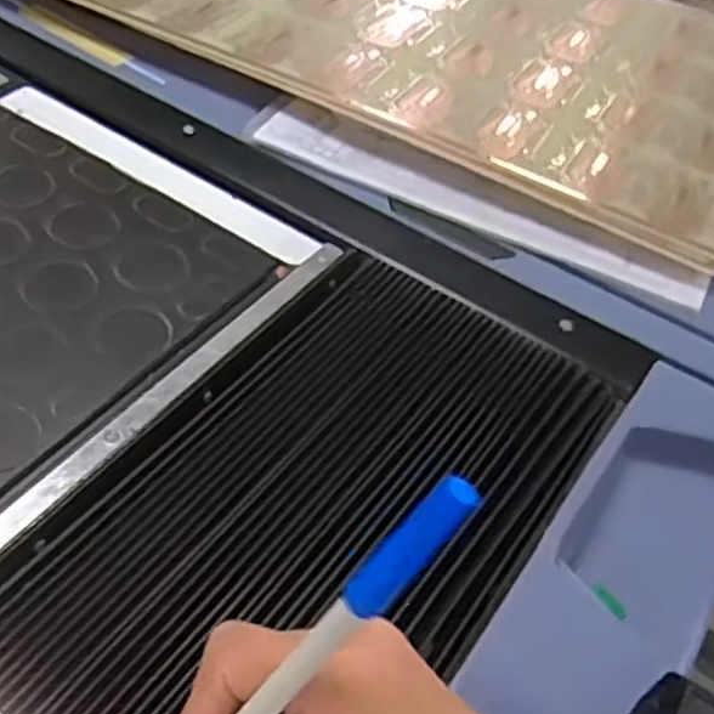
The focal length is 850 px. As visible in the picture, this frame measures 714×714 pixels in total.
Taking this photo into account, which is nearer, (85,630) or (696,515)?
(85,630)

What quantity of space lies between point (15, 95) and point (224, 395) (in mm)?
294

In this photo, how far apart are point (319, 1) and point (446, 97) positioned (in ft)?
0.470

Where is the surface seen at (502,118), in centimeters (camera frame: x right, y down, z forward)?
(9.8, -16.2, 58.7)

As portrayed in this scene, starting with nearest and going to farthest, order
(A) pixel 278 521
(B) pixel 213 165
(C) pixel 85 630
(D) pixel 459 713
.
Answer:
(D) pixel 459 713 → (C) pixel 85 630 → (A) pixel 278 521 → (B) pixel 213 165

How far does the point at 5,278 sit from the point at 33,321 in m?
0.037

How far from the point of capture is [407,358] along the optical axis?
0.462 metres

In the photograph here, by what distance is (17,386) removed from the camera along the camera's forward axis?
16.07 inches

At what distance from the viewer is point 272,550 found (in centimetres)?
37.3

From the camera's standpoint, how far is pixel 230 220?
20.16 inches

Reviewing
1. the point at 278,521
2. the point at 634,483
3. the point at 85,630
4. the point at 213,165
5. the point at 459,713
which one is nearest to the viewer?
the point at 459,713

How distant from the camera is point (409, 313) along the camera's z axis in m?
0.483

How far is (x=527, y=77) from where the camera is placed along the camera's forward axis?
0.631 metres

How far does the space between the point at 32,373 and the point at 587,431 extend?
280mm

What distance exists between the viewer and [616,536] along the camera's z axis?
0.426 m

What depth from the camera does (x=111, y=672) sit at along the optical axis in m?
0.327

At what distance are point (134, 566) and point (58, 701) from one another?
0.064 metres

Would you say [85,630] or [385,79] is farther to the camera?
[385,79]

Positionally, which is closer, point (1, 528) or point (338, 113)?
point (1, 528)

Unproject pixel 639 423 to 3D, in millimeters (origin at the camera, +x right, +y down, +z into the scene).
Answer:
(144, 34, 447)

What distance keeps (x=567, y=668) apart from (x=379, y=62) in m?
0.423

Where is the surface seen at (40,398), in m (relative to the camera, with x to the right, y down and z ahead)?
(-0.153, 0.020, 0.405)

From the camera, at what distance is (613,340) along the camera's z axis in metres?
0.480
